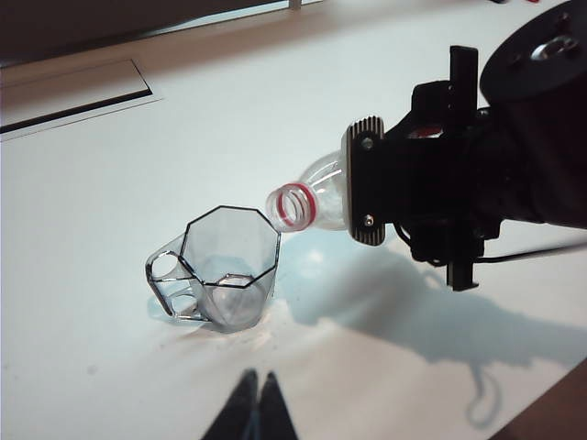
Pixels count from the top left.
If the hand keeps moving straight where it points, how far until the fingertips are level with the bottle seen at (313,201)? Roughly 17.7cm.
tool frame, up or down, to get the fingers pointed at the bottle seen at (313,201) Shift down.
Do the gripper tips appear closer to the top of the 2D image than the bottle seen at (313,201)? No.
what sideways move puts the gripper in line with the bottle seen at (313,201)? Best guess: 1.5cm right.
